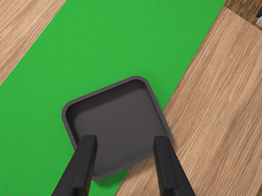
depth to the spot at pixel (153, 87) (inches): 9.3
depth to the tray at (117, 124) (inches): 8.7
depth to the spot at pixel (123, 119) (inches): 8.8
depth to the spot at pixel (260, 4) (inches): 50.6
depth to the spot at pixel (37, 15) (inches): 9.2
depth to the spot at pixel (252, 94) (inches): 10.0
